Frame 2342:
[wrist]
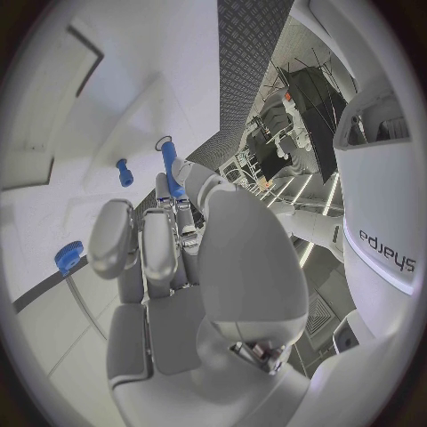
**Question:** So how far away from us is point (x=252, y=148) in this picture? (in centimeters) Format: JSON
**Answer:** {"estimate_cm": 191.1}

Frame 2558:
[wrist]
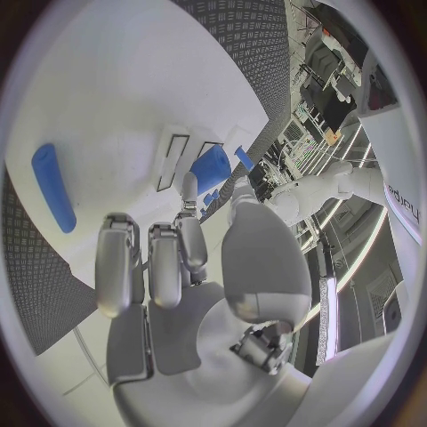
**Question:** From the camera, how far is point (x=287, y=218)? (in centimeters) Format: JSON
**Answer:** {"estimate_cm": 31.3}

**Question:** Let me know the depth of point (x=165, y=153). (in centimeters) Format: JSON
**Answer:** {"estimate_cm": 9.1}

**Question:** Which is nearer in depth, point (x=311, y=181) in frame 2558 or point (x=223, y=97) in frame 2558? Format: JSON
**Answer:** {"estimate": "point (x=223, y=97) in frame 2558"}

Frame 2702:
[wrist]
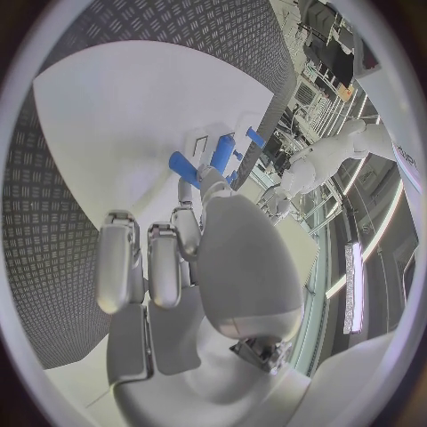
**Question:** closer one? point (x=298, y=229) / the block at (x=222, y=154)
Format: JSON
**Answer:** {"estimate": "block at (x=222, y=154)"}

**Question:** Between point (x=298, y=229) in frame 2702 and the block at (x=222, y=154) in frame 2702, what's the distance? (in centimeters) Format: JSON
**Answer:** {"estimate_cm": 135.0}

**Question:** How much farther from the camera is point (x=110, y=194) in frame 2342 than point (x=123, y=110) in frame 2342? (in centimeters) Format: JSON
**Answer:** {"estimate_cm": 6.7}

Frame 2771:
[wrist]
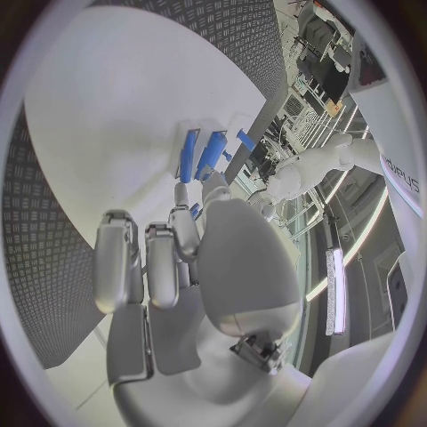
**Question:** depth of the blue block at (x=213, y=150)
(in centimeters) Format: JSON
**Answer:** {"estimate_cm": 14.1}

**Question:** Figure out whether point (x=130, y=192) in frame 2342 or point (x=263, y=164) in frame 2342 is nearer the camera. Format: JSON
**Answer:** {"estimate": "point (x=130, y=192) in frame 2342"}

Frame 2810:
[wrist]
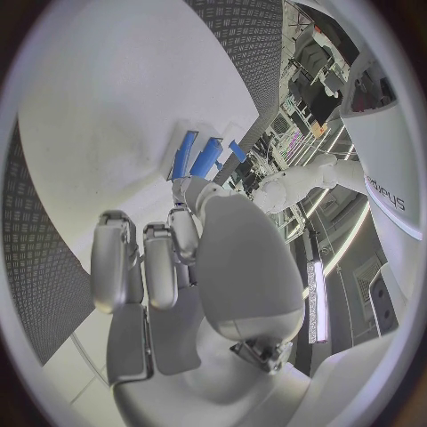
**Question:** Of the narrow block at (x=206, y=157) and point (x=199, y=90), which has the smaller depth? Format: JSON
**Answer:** {"estimate": "point (x=199, y=90)"}

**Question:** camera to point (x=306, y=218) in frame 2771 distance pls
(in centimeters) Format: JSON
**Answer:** {"estimate_cm": 250.6}

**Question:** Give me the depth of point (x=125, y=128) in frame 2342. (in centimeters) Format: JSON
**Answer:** {"estimate_cm": 7.2}

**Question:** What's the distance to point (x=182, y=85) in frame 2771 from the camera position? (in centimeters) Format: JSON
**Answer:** {"estimate_cm": 7.3}

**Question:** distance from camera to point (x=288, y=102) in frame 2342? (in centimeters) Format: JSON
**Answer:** {"estimate_cm": 177.5}

